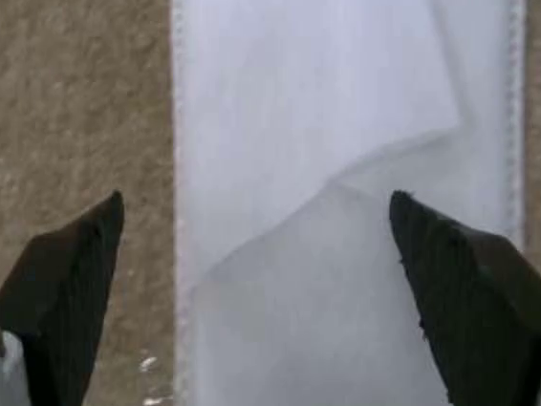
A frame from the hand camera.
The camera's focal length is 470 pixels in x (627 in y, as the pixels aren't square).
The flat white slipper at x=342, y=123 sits 15.2cm from the camera.
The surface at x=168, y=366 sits 14.1cm from the camera.
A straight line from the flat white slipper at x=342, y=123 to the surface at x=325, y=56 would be 1.9cm long.
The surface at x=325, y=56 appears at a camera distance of 15.8cm.
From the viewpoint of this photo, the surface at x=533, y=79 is 15.6cm away.
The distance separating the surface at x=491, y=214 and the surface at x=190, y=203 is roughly 9.0cm.
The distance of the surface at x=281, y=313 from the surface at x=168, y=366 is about 3.7cm.
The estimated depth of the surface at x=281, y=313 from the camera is 13.8cm.
